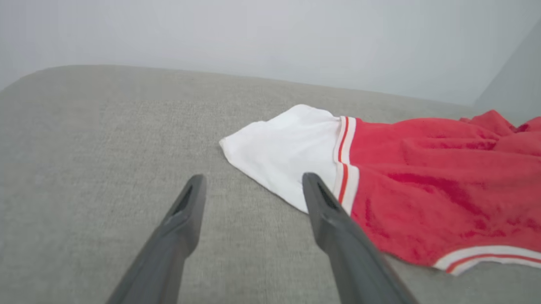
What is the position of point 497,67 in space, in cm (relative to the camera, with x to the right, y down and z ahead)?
(58.4, -21.8, 63.0)

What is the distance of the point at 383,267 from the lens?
0.065 metres

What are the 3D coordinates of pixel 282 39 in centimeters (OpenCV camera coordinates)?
(2.4, -22.6, 48.2)

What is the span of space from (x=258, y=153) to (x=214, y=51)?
33.2 cm

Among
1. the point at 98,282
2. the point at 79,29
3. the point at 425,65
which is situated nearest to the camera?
the point at 98,282

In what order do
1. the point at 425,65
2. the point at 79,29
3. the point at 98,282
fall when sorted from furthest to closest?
the point at 425,65, the point at 79,29, the point at 98,282

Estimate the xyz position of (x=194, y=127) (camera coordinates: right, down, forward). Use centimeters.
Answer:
(-8.6, -2.7, 26.9)

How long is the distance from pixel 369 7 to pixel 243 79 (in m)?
0.306

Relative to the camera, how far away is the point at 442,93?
649 millimetres

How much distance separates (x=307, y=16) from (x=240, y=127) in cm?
31.5

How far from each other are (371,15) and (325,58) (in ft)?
0.389

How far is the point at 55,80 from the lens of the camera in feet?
1.035

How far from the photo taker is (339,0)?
0.454 meters

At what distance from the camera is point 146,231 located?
17.7 cm

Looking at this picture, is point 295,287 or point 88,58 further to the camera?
point 88,58

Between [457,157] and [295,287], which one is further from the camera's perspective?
[457,157]

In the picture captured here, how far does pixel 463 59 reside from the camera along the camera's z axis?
1.945 ft

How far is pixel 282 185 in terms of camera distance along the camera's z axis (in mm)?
217

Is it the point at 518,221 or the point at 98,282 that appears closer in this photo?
the point at 98,282

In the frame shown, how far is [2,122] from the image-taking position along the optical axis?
241 mm

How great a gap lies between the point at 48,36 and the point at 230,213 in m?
0.520

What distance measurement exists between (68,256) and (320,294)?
0.174 meters

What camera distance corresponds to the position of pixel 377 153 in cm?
25.3
